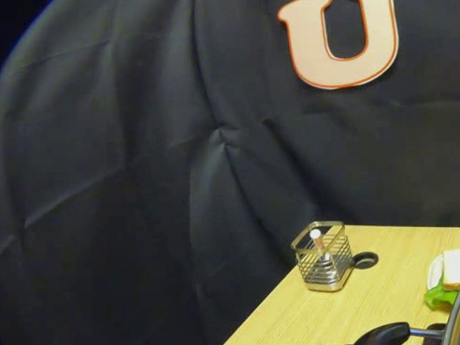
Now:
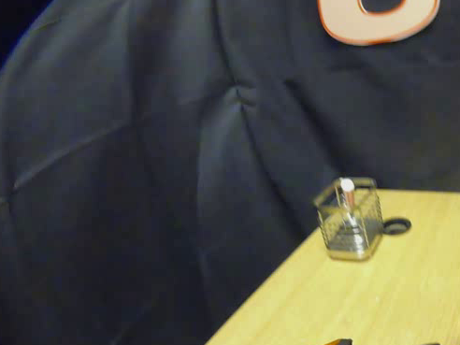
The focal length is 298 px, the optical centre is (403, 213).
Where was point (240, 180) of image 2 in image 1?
[228, 217]
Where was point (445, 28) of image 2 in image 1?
[404, 71]
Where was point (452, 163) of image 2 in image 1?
[417, 197]
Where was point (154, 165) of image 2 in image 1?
[150, 206]
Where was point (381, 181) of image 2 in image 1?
[356, 218]
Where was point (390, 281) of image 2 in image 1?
[357, 309]
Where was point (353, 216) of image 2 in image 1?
[326, 253]
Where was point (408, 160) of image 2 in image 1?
[378, 196]
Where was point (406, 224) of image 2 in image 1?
[374, 258]
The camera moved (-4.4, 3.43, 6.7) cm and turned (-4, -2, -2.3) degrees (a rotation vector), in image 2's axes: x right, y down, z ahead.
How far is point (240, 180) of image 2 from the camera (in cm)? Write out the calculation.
In image 1: (228, 217)
Lens distortion: too large to triangulate
Depth: about 64.9 cm
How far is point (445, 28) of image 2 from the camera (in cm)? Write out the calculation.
In image 1: (404, 71)
Lens distortion: too large to triangulate
Depth: about 47.7 cm
